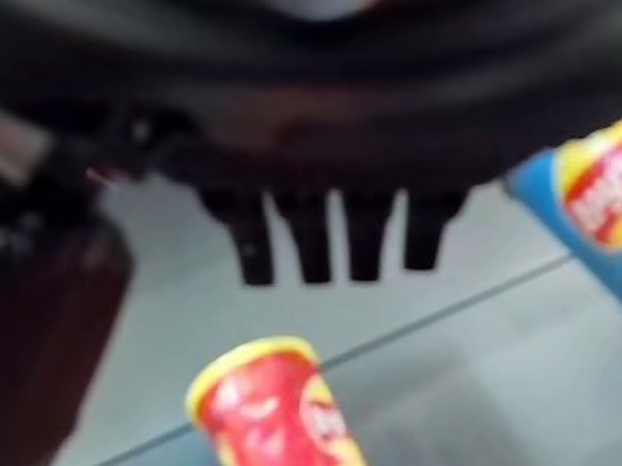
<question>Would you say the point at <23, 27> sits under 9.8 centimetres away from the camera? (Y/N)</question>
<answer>Y</answer>
